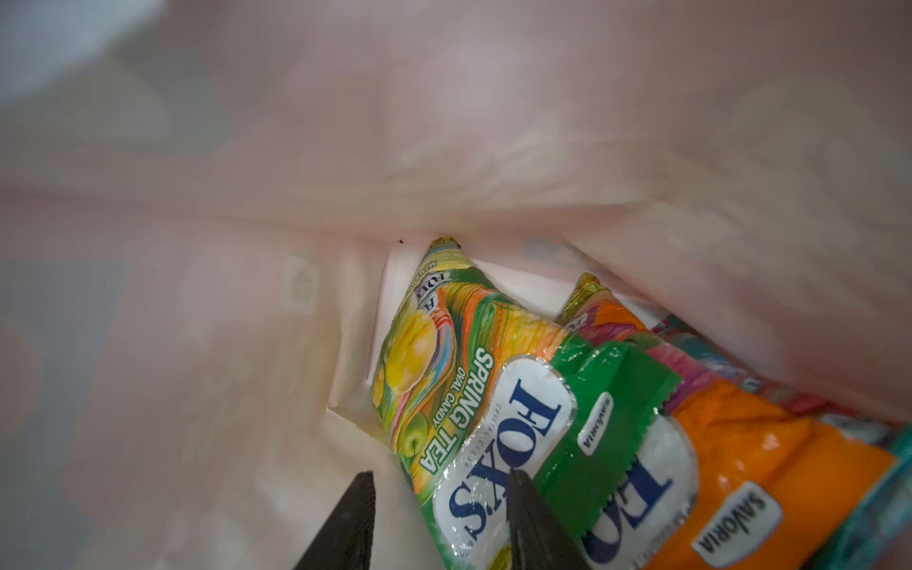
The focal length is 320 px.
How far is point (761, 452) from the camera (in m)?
0.082
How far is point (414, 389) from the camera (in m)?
0.195
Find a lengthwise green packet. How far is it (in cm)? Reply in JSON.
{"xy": [498, 394], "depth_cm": 15.1}
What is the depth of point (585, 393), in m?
0.125
